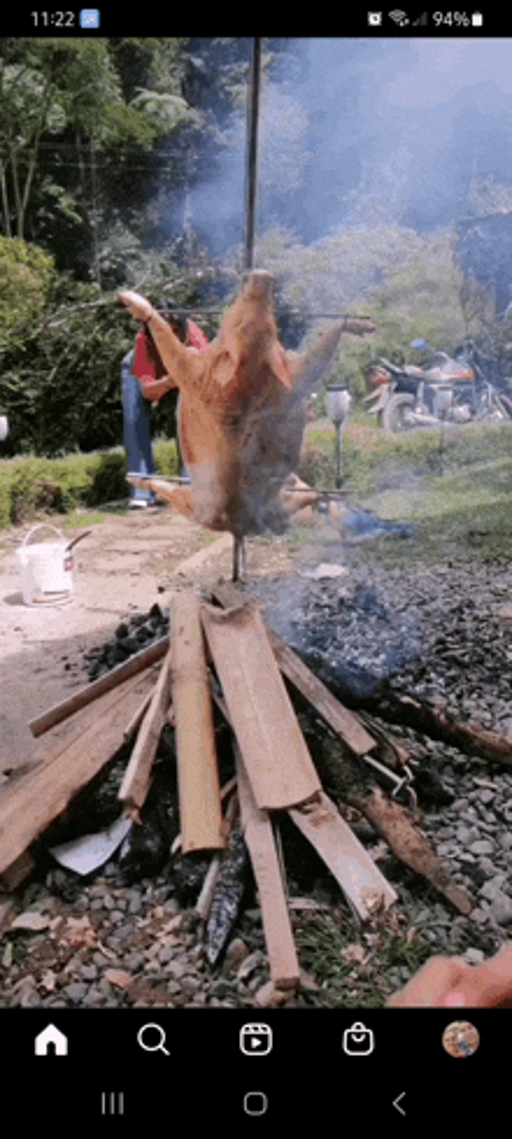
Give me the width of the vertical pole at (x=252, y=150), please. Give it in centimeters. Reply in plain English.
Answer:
The physical width of the vertical pole at (x=252, y=150) comes out to 3.2 cm.
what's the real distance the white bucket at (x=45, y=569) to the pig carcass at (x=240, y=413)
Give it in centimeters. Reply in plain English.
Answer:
Straight-line distance, the white bucket at (x=45, y=569) to the pig carcass at (x=240, y=413): 100.0 cm.
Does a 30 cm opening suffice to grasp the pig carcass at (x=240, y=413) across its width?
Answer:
No.
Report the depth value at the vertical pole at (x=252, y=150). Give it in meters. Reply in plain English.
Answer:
The vertical pole at (x=252, y=150) is at a depth of 3.853 m.
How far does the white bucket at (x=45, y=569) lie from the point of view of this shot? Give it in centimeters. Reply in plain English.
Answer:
The camera is separated from the white bucket at (x=45, y=569) by 442.1 cm.
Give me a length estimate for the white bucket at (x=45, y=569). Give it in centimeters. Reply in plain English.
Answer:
At its longest, the white bucket at (x=45, y=569) measures roughly 32.5 cm.
